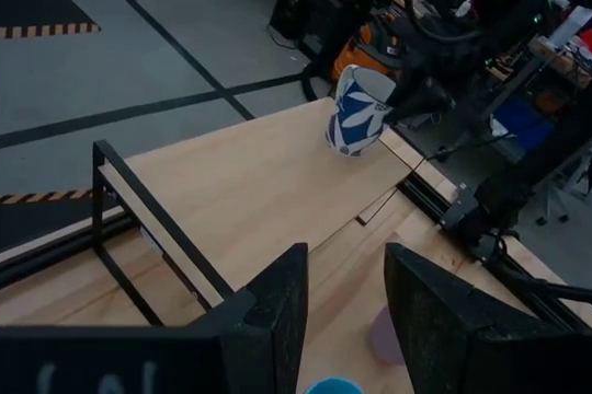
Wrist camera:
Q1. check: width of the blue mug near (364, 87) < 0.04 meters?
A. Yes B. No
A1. B. No

